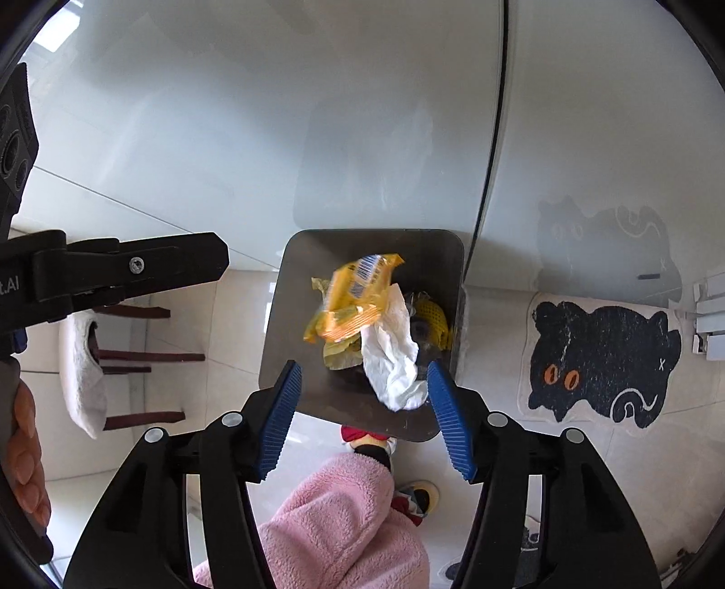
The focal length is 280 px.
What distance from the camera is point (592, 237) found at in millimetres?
191

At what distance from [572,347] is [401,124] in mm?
618

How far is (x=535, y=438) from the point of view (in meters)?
0.068

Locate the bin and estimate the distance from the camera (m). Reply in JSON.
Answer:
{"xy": [290, 317], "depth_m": 0.292}

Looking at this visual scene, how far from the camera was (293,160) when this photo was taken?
0.163 metres

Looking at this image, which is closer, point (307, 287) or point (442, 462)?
point (307, 287)

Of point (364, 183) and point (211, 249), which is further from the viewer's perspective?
point (364, 183)

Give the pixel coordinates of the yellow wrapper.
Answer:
(357, 295)

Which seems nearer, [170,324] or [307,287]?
[307,287]

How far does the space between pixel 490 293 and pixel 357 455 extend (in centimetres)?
43.5

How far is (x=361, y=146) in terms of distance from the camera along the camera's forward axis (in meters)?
0.143

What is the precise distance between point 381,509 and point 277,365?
36.8 cm

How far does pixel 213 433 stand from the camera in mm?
67

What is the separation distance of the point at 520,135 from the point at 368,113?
3.01 inches

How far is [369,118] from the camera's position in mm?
118

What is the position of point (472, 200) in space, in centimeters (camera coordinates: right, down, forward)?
(8.1, -7.2, 18.5)

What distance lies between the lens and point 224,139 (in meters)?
0.137

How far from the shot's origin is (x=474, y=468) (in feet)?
0.205

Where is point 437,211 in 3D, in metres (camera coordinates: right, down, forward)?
(0.062, -0.071, 0.218)
